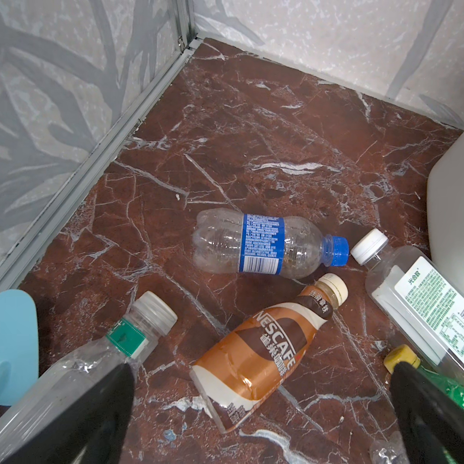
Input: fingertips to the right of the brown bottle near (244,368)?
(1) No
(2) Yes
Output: 2
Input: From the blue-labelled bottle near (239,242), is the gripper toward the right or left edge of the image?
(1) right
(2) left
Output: 1
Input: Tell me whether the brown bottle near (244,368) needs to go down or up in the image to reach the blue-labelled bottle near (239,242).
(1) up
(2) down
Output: 1
